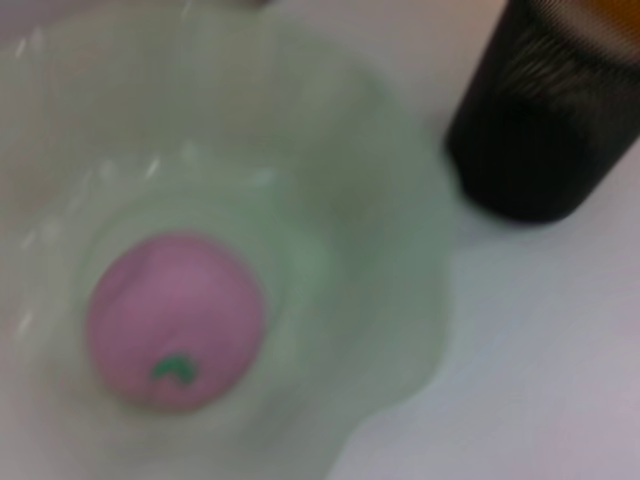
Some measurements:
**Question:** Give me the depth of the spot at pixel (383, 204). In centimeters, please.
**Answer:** 26.0 cm.

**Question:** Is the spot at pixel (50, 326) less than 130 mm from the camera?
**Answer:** No.

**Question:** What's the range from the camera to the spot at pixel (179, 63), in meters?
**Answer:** 0.276 m.

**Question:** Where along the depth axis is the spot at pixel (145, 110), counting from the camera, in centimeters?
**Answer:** 28.2 cm.

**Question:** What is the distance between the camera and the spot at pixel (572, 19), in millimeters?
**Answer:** 230 mm.

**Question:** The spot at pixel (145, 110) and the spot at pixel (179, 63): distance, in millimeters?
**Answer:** 27 mm.

